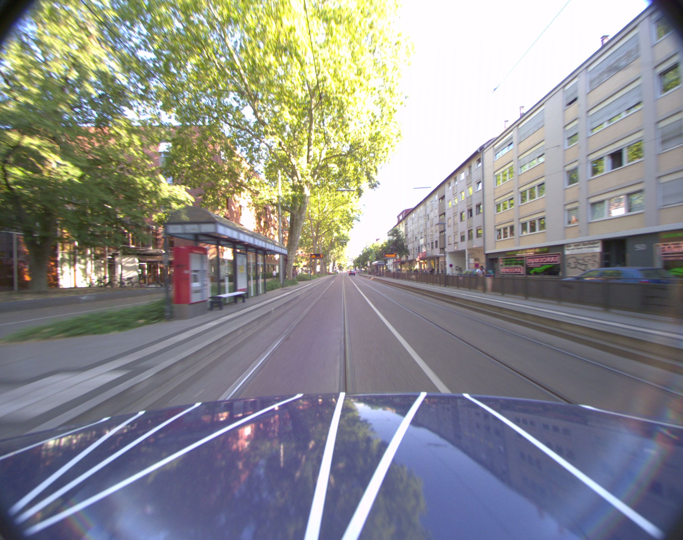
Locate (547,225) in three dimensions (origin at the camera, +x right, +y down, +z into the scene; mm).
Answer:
(16068, -3661, 18830)

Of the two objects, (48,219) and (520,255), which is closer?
(48,219)

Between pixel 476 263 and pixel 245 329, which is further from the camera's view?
pixel 476 263

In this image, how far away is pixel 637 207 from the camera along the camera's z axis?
44.0 feet

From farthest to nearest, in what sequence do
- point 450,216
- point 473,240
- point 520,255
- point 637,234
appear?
point 450,216 > point 473,240 > point 520,255 > point 637,234

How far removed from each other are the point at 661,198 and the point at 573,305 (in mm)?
11124

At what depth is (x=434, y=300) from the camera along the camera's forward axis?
1207 centimetres

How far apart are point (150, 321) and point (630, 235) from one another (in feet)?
74.4

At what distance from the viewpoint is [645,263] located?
1295 centimetres

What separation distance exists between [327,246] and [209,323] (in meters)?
69.0

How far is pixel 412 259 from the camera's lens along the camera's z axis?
171 ft

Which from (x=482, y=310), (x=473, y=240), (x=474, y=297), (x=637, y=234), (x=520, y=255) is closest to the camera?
(x=482, y=310)

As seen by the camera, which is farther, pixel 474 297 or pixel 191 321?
pixel 474 297

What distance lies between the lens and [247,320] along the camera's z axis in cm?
659

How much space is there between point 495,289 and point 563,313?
4450 millimetres

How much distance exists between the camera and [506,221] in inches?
930

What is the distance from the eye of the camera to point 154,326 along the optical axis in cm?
648

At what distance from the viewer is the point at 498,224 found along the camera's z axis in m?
24.9

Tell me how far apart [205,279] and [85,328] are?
2670mm

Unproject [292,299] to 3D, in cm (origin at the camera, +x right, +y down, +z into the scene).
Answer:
(-236, 127, 1137)

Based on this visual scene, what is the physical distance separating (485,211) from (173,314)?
29969 mm

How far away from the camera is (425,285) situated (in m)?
18.9

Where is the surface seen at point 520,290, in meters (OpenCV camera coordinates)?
(7.26, 0.75, 9.79)
